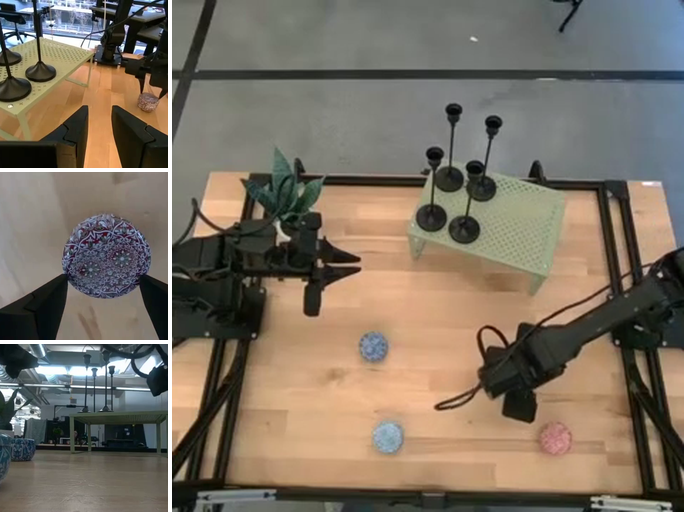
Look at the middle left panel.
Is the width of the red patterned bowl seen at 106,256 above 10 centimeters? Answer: Nope
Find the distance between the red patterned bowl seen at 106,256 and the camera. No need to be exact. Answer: Approximately 10 centimeters
